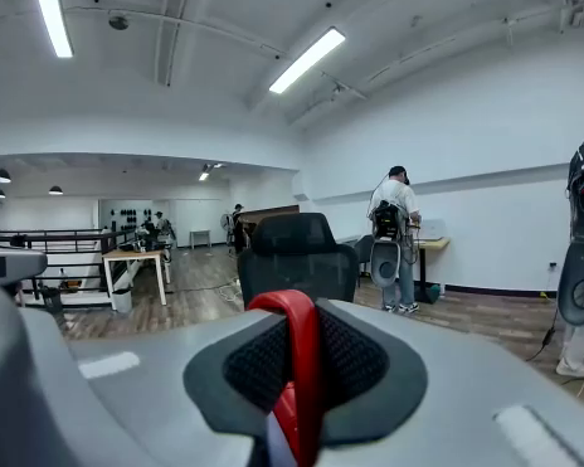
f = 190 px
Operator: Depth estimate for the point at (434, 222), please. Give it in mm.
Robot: Approximately 2064 mm.
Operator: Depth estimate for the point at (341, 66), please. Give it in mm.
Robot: Approximately 2075 mm.
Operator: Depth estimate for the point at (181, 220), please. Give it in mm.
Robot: Approximately 5544 mm.
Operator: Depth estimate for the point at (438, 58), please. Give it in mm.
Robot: Approximately 1416 mm.
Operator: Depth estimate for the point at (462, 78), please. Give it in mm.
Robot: Approximately 1328 mm.
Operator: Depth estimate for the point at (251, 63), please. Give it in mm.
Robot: Approximately 2134 mm.
